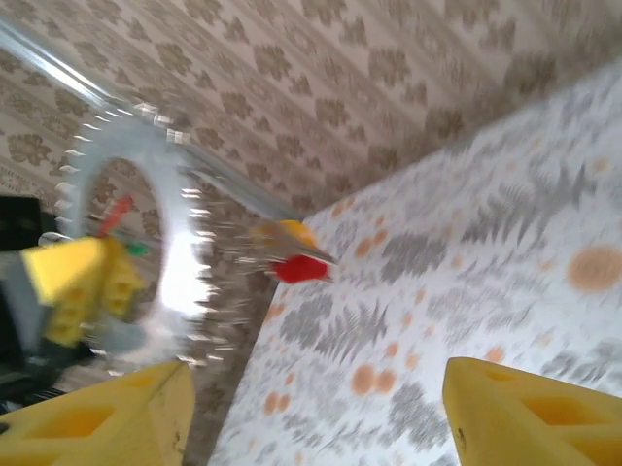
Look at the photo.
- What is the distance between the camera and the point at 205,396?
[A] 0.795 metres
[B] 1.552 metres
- [A] 0.795 metres
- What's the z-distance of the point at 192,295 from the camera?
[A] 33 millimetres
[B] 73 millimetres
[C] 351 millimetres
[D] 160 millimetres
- [D] 160 millimetres
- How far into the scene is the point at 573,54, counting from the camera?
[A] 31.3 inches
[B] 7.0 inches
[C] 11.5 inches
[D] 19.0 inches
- [D] 19.0 inches
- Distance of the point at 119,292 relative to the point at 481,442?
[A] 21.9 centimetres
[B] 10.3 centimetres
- [A] 21.9 centimetres
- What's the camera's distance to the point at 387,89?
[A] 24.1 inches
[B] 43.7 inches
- [A] 24.1 inches
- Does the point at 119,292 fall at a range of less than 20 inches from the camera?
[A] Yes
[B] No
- [A] Yes
